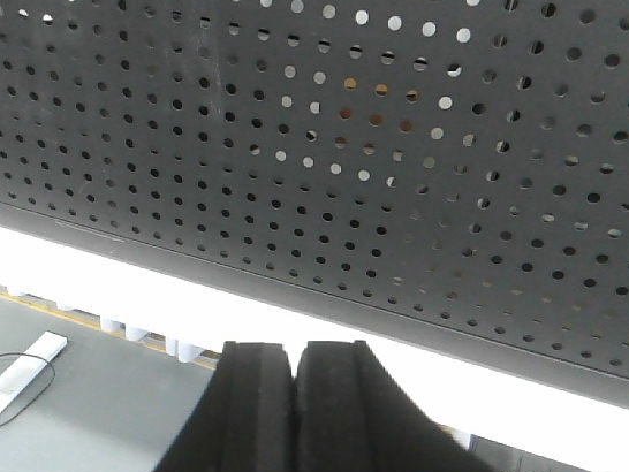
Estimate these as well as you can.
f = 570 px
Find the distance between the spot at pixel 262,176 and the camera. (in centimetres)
33.2 centimetres.
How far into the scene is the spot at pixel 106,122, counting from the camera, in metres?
0.345 metres.
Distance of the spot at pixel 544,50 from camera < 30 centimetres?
Yes.
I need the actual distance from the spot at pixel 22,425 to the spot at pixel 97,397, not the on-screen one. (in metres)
0.160 metres.
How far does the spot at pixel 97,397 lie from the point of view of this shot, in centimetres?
131.8 centimetres.
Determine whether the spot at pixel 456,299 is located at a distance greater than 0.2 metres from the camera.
Yes.
